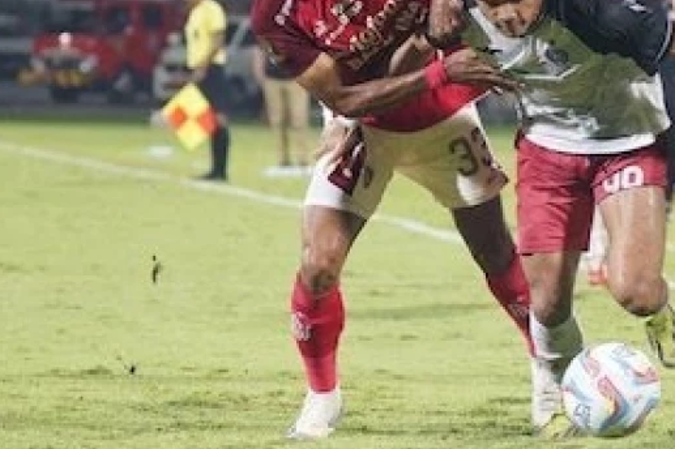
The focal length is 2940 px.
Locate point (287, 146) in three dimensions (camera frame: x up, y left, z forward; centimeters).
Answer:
(81, 52, 3066)

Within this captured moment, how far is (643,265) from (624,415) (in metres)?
0.54

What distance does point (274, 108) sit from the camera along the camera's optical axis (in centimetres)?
3023

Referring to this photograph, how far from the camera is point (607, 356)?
33.9 feet

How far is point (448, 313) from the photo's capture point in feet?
52.7

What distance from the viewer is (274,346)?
14333 millimetres

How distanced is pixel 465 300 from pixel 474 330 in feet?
5.77

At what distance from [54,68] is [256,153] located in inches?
701

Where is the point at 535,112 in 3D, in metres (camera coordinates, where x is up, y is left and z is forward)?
(0.41, -0.72, 10.67)

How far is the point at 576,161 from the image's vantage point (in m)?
10.6

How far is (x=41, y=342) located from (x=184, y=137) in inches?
553

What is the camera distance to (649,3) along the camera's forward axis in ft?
56.2

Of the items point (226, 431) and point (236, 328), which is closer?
point (226, 431)

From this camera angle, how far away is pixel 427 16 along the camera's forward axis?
10574 millimetres

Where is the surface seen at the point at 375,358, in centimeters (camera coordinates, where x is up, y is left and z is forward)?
(-62, -18, 1375)

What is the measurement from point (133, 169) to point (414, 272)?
13.2 meters

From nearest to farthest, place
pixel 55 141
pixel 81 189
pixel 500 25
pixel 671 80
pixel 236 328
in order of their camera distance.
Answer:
pixel 500 25 → pixel 236 328 → pixel 671 80 → pixel 81 189 → pixel 55 141

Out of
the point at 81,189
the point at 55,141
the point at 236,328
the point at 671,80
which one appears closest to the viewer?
the point at 236,328

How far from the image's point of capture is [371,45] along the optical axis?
10.6 m

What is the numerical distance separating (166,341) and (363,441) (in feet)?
13.2

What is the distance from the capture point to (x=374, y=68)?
35.3ft

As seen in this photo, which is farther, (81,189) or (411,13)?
(81,189)
